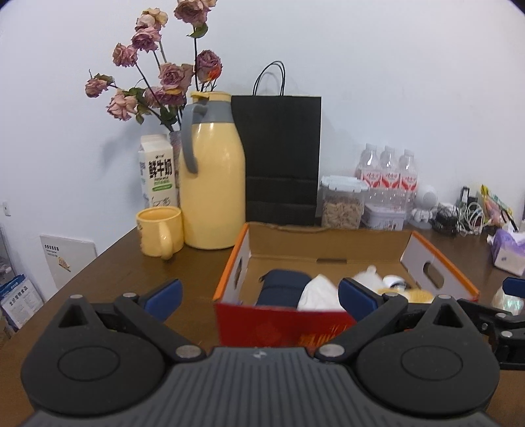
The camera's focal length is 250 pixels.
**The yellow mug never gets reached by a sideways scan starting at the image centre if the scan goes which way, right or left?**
Right.

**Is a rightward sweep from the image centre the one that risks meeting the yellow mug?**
No.

